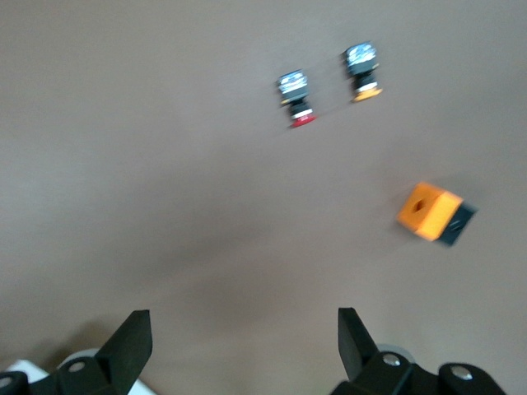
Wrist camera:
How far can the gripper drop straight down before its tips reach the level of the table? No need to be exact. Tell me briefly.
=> To bring its tips level with the table, the hand must descend 0.38 m.
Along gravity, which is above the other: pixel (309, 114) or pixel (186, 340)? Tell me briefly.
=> The one that's higher is pixel (309, 114).
